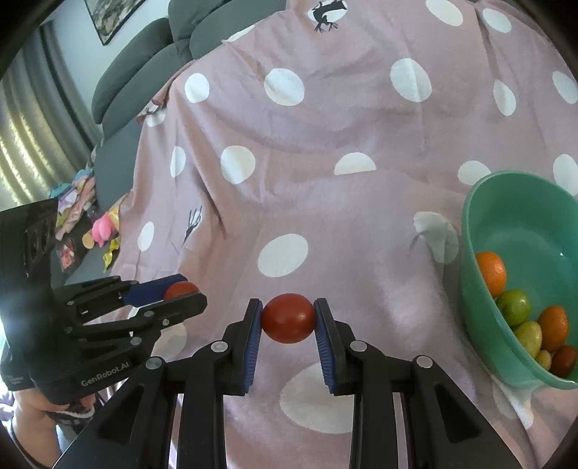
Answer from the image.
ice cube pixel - Not found
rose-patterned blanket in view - NO
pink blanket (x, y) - (325, 201)
